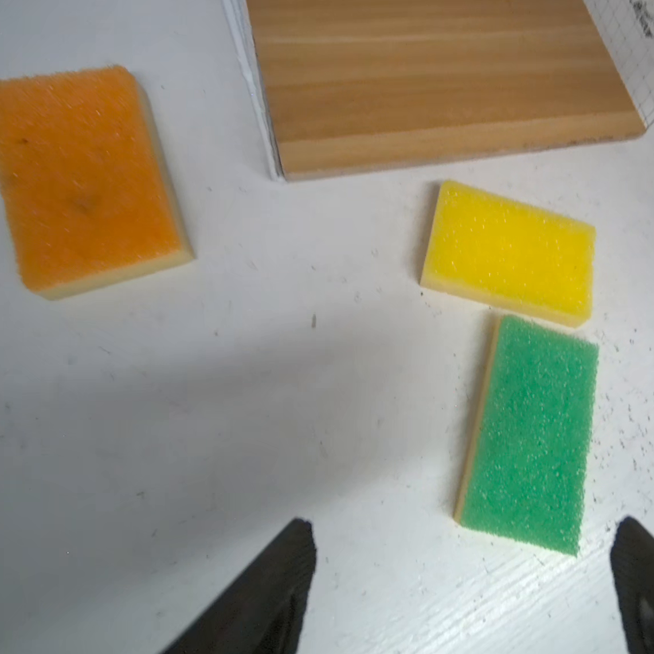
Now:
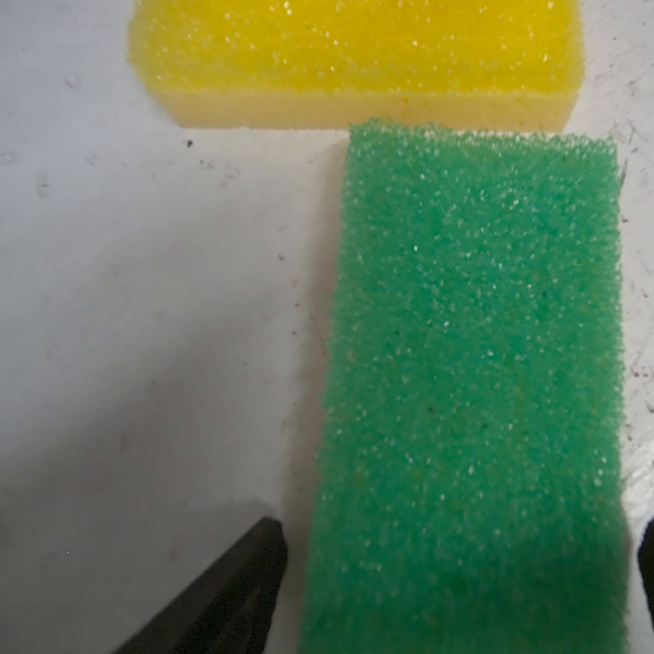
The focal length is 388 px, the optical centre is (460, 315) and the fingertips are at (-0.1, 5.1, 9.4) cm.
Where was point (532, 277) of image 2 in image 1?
[562, 391]
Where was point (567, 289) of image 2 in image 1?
[574, 398]
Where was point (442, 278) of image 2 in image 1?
[531, 383]
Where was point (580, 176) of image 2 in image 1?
[584, 356]
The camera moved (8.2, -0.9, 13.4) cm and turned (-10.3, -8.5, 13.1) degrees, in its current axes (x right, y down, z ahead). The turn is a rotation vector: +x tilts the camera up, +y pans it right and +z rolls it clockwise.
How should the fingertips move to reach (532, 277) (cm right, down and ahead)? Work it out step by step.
In image 1: (562, 391)
Lens distortion: small
Corrected for the turn = (562, 391) rotated by (10.3, 8.5, -13.1) degrees = (632, 290)
Shift in x = 632 - 532 = 100 px
Pixels from centre = 632 - 460 = 172 px
Depth = (focal length * move right - pixels from centre * move ahead) / shift = (388 * 8.2 - 172 * 13.4) / 100 = (3181.6 - 2304.8) / 100 = 876.8 / 100 = 8.8 cm
Right of the camera = (x - centre x) * depth / focal length = (532 - 460) * 8.8 / 388 = 1.6 cm
Down from the camera = (y - centre y) * depth / focal length = (277 - 315) * 8.8 / 388 = -0.9 cm
From the fingertips = (right, down, depth) - fingertips = (1.6, -0.9, 8.8) - (-0.1, 5.1, 9.4) = (1.7, -6.0, -0.6) cm
Is that point where the fingertips would close? no
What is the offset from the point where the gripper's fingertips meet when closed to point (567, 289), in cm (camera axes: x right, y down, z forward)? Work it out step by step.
In image 1: (574, 398)
Lens distortion: small
Corrected for the turn = (574, 398) rotated by (10.3, 8.5, -13.1) degrees = (646, 295)
Shift in x = 646 - 567 = 79 px
Pixels from centre = 646 - 460 = 186 px
Depth = (focal length * move right - pixels from centre * move ahead) / shift = (388 * 8.2 - 186 * 13.4) / 79 = (3181.6 - 2492.4) / 79 = 689.2 / 79 = 8.7 cm
Right of the camera = (x - centre x) * depth / focal length = (567 - 460) * 8.7 / 388 = 2.4 cm
Down from the camera = (y - centre y) * depth / focal length = (289 - 315) * 8.7 / 388 = -0.6 cm
From the fingertips = (right, down, depth) - fingertips = (2.4, -0.6, 8.7) - (-0.1, 5.1, 9.4) = (2.5, -5.7, -0.7) cm
Is that point where the fingertips would close? no
